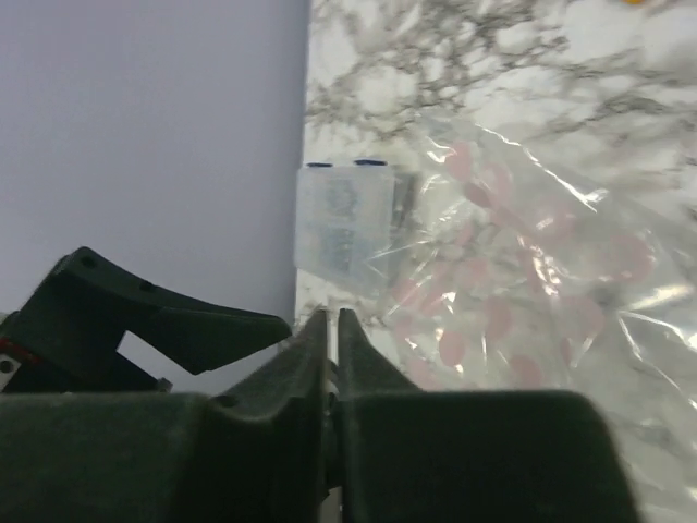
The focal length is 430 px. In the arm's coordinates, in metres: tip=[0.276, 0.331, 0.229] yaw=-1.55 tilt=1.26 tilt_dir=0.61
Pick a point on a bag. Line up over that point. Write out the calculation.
Bag: pixel (523, 294)
Where the gripper would land: (648, 300)
Gap right in the picture ≈ -0.089 m
Gap up in the picture ≈ 0.002 m
Picture right, in the arm's axes = (cos(yaw), sin(yaw)) = (cos(-1.55), sin(-1.55)) = (0.021, -1.000)
Picture up, in the arm's axes = (-sin(yaw), cos(yaw)) = (1.000, 0.021)
Move = gap right * picture right + gap up * picture up = -0.089 * (0.021, -1.000) + 0.002 * (1.000, 0.021) = (0.000, 0.089) m
Goal = tip + move = (0.276, 0.331) + (0.000, 0.089) = (0.276, 0.420) m
Length of the move = sqrt(0.000^2 + 0.089^2) = 0.089 m
Lined up before moving (within 0.02 m)? 0.089 >= 0.02, so no
